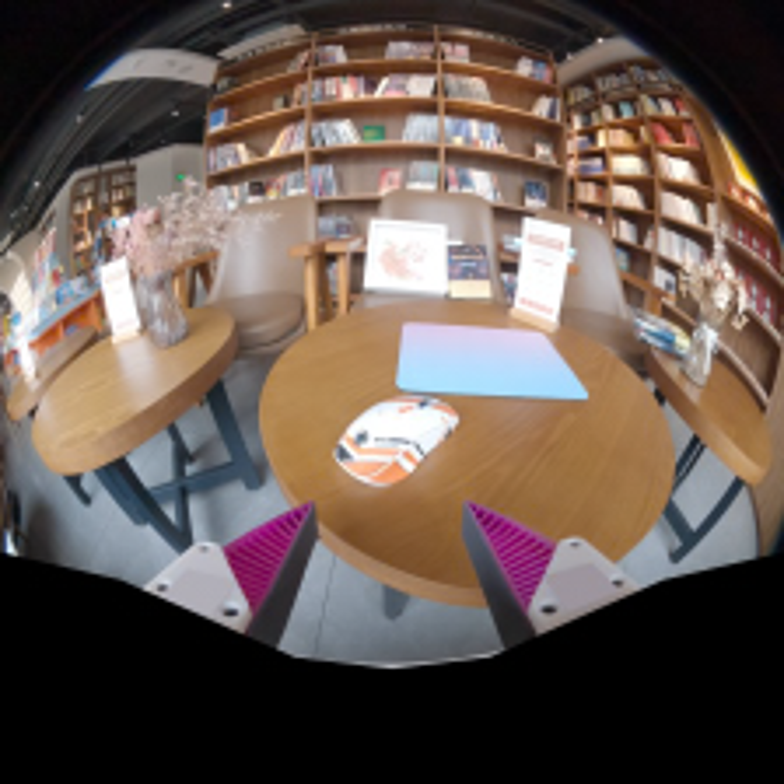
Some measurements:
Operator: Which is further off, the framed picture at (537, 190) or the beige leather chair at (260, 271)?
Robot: framed picture
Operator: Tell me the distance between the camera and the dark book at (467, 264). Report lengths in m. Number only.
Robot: 0.997
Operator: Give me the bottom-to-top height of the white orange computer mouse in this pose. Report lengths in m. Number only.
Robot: 0.036
